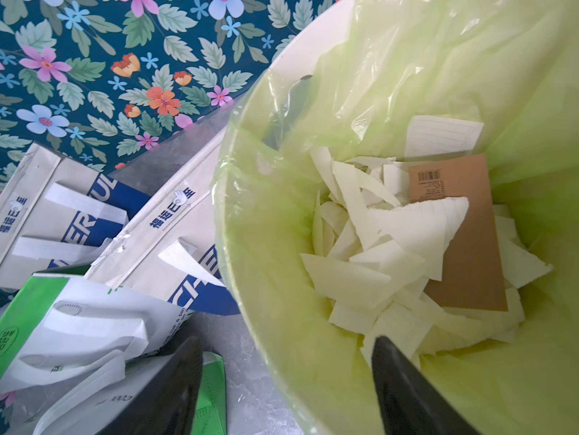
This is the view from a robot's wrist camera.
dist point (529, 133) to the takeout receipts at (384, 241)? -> 0.141m or so.
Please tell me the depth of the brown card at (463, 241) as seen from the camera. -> That's 0.250m.
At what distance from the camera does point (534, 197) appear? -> The depth is 0.238m.
